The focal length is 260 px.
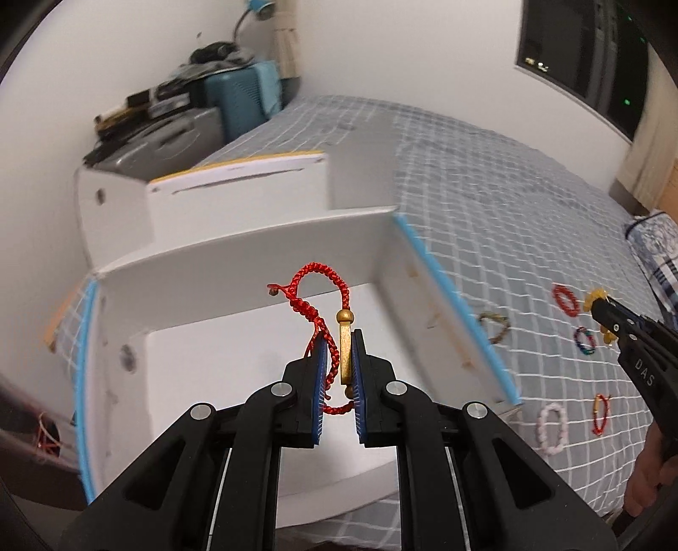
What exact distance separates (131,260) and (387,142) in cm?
29.6

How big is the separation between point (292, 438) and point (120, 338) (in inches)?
10.63

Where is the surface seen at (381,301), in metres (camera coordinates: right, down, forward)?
(0.057, 0.029, 0.339)

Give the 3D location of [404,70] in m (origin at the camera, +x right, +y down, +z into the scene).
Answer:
(0.285, -0.891, 0.827)

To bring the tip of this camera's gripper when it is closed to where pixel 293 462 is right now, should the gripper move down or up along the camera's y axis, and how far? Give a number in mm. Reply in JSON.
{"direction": "down", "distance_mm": 145}

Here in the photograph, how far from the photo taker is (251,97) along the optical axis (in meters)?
0.775

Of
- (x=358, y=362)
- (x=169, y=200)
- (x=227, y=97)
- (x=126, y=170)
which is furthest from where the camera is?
(x=227, y=97)

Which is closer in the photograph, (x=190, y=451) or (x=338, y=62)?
(x=190, y=451)

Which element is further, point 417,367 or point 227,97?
point 227,97

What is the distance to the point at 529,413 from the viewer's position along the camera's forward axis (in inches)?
9.36

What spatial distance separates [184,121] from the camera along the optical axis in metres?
0.583

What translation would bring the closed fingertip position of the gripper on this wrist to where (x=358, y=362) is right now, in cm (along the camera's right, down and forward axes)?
(0.8, -0.3, -3.5)

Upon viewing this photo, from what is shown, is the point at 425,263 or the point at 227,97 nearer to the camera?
the point at 425,263

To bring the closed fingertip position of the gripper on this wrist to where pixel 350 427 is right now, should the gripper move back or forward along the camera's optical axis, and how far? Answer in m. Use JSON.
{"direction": "forward", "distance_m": 0.104}

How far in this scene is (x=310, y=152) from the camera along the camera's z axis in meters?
0.445

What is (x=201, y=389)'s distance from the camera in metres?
0.242

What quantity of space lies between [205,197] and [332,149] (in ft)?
0.789

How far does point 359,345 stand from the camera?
0.347 ft

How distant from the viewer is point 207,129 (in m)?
0.671

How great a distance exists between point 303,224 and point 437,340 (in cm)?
17.4

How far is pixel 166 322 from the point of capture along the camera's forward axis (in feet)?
0.900

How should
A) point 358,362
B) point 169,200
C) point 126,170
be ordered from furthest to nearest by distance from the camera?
1. point 126,170
2. point 169,200
3. point 358,362

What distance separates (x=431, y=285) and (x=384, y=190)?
125mm

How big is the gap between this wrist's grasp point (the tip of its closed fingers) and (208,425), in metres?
0.081

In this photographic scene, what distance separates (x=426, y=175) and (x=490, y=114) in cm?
64.5

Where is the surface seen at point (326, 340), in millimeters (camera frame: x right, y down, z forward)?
(-5, 28, 117)

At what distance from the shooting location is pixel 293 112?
0.881 metres
